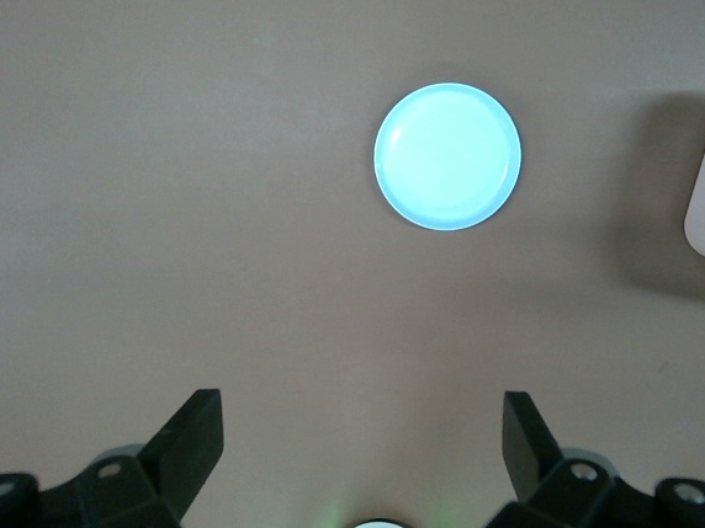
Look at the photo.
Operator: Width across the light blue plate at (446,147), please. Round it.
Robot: Approx. 0.18 metres
